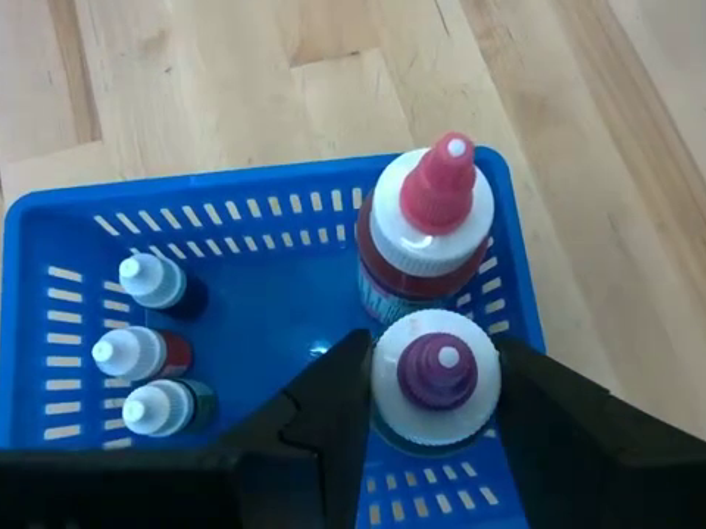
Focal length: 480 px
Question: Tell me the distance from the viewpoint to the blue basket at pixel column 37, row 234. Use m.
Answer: Approx. 0.151 m.

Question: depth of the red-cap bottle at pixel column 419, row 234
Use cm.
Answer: Approx. 10.2 cm.

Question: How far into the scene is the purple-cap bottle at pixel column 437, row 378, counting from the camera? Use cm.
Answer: Approx. 9.0 cm.

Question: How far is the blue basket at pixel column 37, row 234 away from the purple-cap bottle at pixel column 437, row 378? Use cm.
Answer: Approx. 13.1 cm.

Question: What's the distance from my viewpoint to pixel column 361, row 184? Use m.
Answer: Approx. 0.157 m.

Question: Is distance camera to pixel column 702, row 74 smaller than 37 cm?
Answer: Yep.

